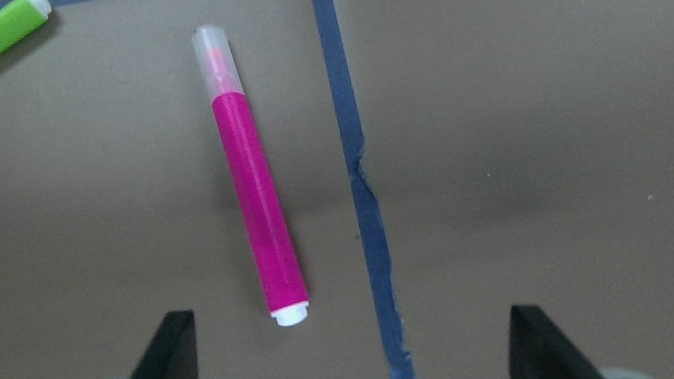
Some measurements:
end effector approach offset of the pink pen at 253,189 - 5 cm
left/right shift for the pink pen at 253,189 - Left: 3 cm
